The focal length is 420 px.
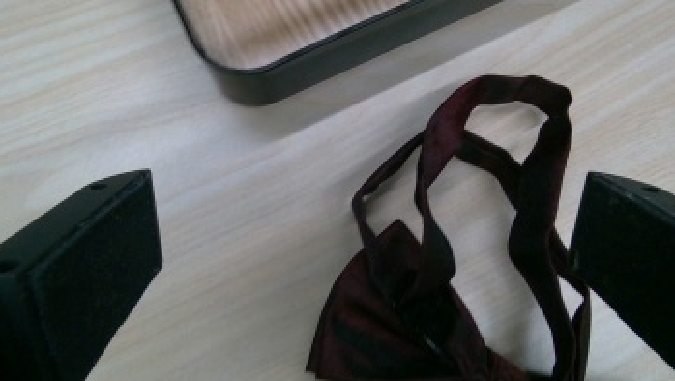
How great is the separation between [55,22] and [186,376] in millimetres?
143

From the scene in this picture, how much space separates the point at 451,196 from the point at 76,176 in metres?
0.138

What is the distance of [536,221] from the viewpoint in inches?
5.39

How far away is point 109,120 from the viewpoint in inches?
6.13

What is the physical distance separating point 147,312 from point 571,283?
0.496 feet

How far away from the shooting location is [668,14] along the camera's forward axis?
17.7 cm

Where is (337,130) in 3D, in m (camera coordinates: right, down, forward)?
(0.000, -0.023, 0.160)

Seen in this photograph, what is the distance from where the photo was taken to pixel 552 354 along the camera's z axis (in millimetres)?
150

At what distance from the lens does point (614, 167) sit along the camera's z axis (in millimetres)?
164

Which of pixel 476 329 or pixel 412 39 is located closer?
pixel 476 329

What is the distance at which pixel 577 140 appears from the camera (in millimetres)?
165

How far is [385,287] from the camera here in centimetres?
12.7

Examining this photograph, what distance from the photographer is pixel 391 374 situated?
0.133 metres

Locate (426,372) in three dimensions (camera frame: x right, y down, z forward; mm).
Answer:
(28, 57, 131)

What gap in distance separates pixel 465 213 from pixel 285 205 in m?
0.067

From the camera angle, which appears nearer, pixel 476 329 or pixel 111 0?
pixel 476 329
